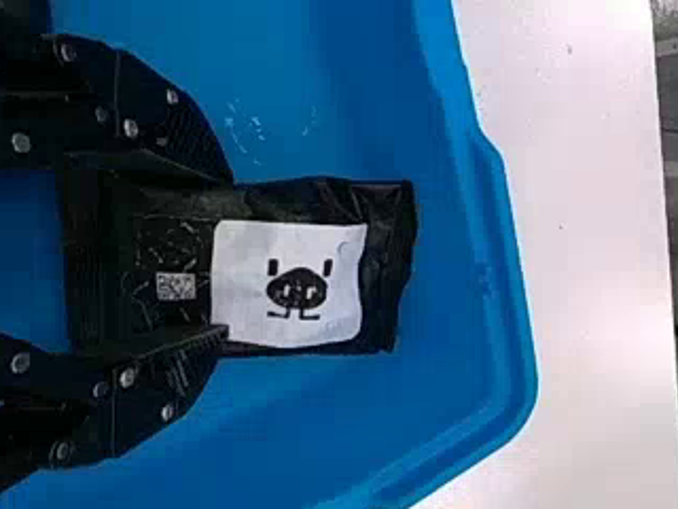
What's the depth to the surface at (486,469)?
Roughly 11.4 in.
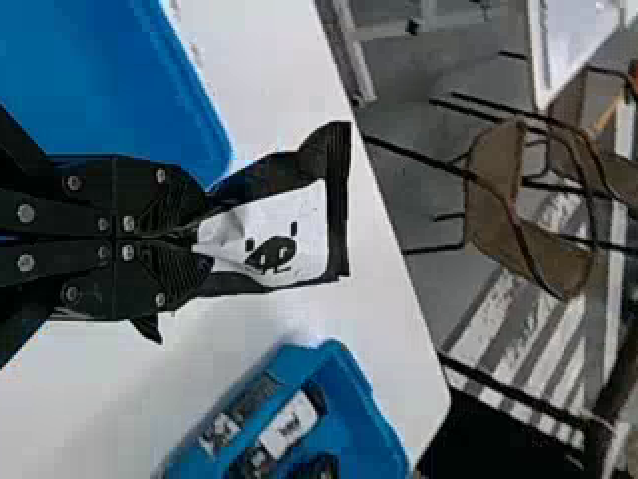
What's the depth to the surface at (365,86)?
Roughly 59.3 in.
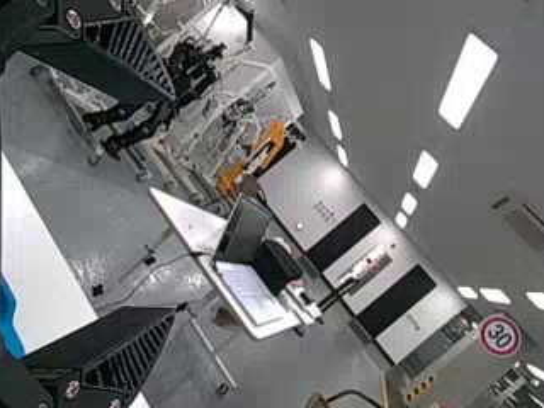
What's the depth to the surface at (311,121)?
Roughly 334.2 in.
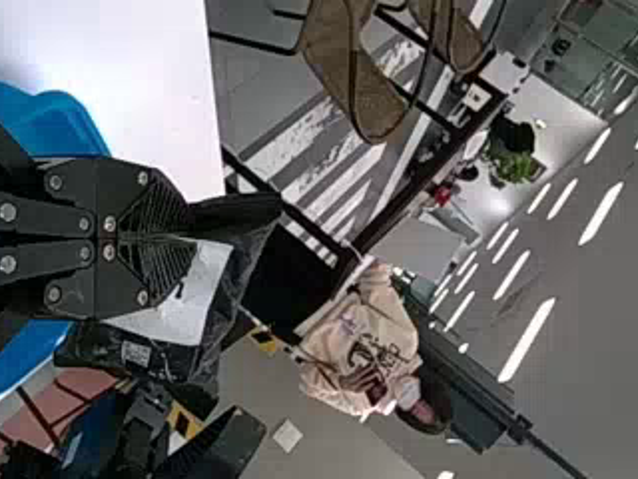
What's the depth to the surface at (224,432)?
Roughly 8.8 in.
